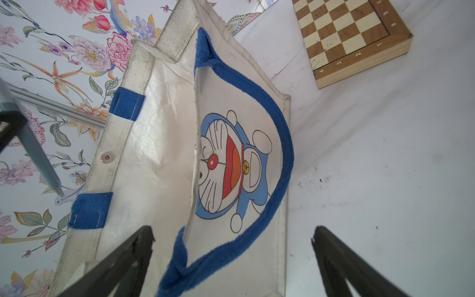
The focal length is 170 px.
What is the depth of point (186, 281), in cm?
9.5
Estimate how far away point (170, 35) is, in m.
0.18
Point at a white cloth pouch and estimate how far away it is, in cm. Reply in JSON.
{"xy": [178, 118], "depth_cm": 28.8}
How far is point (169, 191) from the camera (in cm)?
26.2
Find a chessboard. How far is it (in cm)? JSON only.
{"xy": [355, 33], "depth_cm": 26.5}
